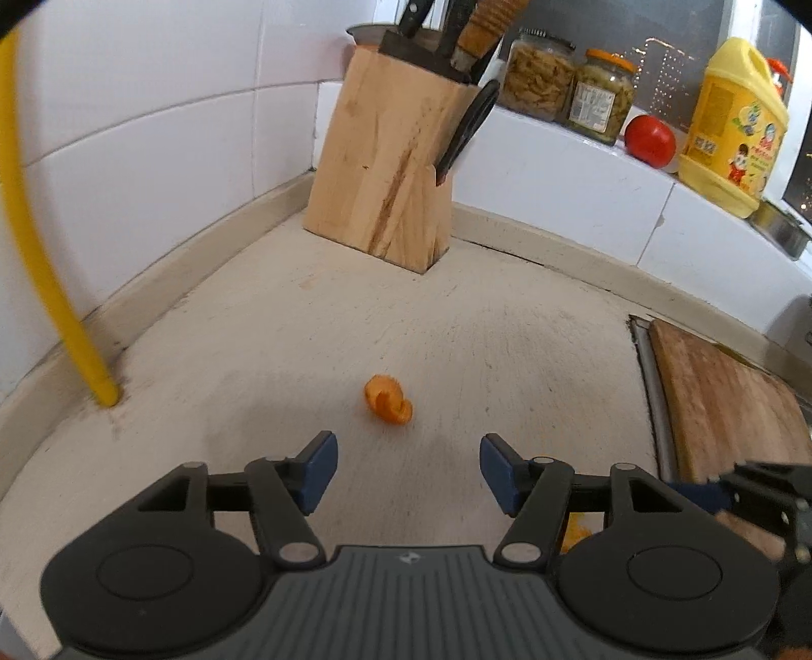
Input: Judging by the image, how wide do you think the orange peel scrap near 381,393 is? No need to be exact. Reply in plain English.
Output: The orange peel scrap near 381,393: about 1 inch.
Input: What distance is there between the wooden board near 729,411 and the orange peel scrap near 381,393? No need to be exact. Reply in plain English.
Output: Estimated: 13 inches.
